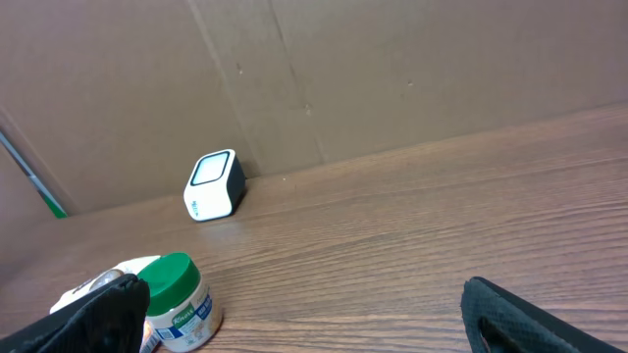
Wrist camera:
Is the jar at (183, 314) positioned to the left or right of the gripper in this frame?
I'd say left.
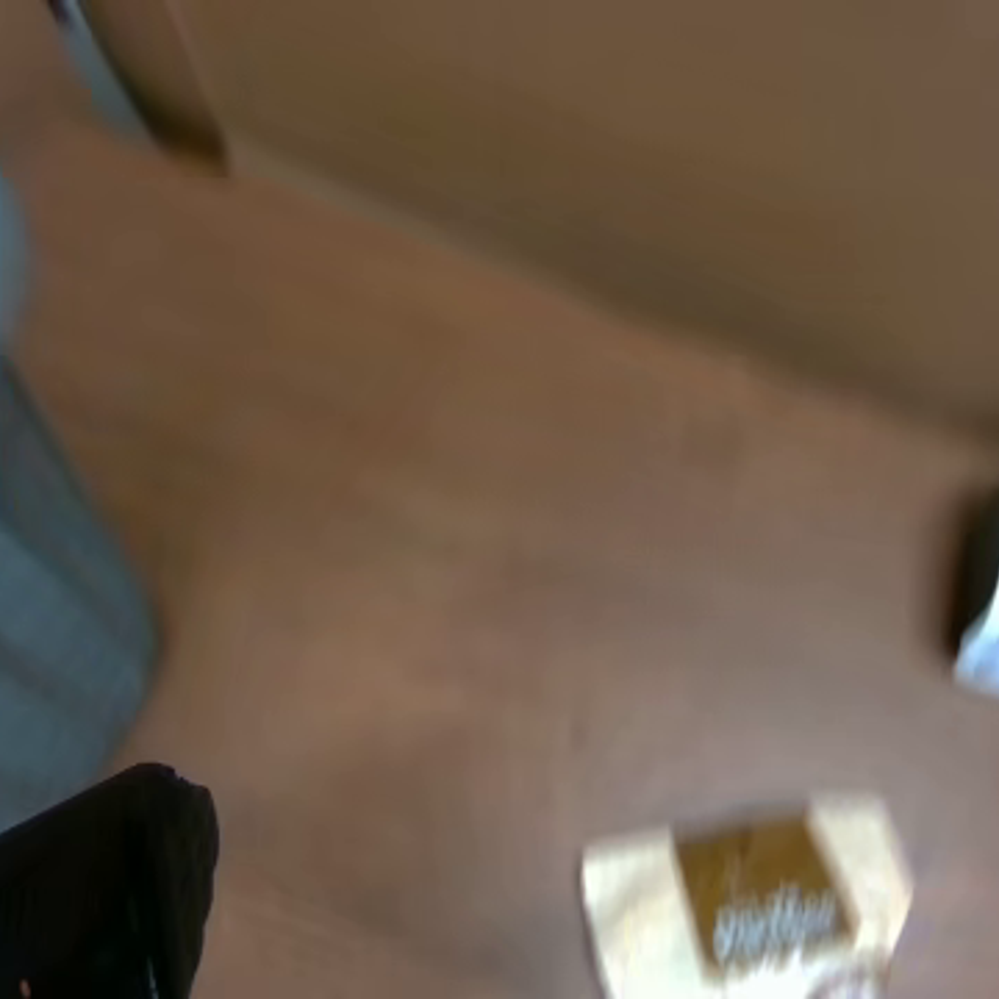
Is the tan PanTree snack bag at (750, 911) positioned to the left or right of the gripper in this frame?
I'd say right.
